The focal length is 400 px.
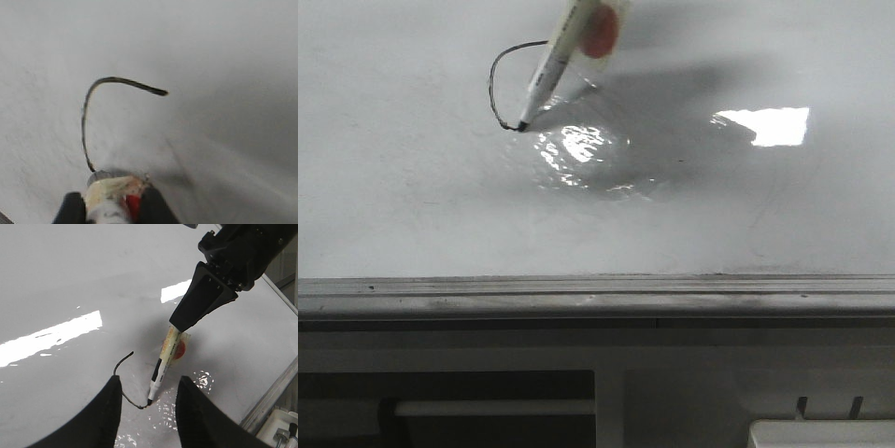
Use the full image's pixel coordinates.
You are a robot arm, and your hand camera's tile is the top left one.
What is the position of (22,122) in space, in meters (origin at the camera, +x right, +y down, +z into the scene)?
(-0.080, 0.007, 0.250)

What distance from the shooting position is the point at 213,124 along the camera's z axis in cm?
18.0

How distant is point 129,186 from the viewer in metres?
0.124

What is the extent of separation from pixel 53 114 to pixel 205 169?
9.5 cm

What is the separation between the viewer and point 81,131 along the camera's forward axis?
8.78 inches

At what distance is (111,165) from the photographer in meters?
0.219

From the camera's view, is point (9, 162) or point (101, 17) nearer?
point (101, 17)

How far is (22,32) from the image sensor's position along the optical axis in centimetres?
22.5

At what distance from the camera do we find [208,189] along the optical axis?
19.2cm

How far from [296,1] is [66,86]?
12.2cm

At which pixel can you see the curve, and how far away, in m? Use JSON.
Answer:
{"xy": [84, 113], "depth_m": 0.217}

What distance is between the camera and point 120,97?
200 mm

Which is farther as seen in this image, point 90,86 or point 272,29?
point 90,86

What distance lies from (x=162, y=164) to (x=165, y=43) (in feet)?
0.196

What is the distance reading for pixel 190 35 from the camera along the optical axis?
0.565ft

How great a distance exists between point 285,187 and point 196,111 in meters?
0.047

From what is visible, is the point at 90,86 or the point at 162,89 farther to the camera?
the point at 90,86

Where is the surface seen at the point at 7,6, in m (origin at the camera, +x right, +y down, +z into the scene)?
(-0.082, -0.061, 0.226)
